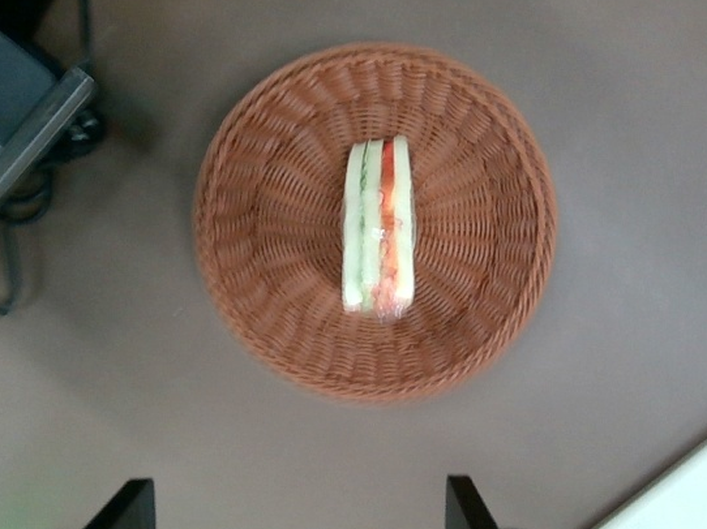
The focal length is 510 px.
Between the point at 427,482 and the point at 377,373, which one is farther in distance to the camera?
the point at 427,482

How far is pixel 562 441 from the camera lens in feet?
1.593

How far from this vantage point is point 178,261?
1.591ft

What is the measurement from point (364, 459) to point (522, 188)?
0.305m

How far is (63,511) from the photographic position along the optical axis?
21.40 inches

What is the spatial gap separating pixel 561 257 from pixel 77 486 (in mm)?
548

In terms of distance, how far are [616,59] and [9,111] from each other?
1.571 ft

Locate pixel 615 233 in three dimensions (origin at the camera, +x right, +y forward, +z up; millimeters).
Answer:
(236, 448, 28)

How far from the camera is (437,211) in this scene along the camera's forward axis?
1.461 feet

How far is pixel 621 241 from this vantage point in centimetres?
44.8

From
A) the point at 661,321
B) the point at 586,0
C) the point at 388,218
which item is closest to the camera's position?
the point at 388,218

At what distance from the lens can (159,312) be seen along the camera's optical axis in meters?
0.496

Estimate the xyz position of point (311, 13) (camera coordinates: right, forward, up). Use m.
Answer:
(-0.036, 0.437, 0.212)

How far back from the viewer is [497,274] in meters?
0.440

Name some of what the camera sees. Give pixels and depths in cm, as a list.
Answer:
- basket (264,291): 45.6 cm

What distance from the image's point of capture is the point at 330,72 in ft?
1.317

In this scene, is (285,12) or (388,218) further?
(285,12)

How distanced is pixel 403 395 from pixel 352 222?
0.519 feet
